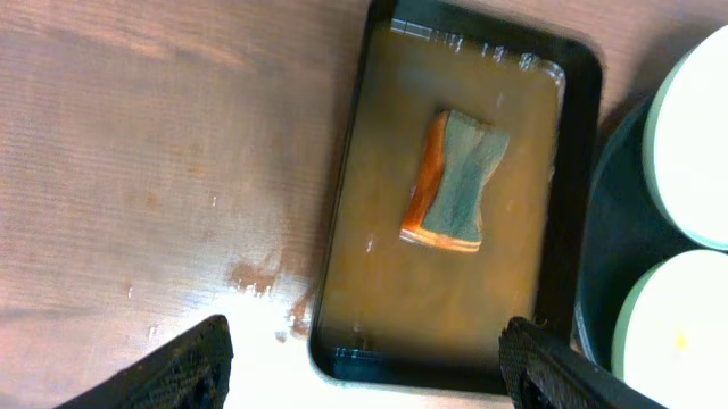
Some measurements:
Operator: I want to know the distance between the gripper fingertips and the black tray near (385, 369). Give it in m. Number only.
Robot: 0.196
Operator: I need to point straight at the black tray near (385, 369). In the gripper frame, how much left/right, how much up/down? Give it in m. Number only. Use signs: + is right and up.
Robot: [0.014, -0.155]
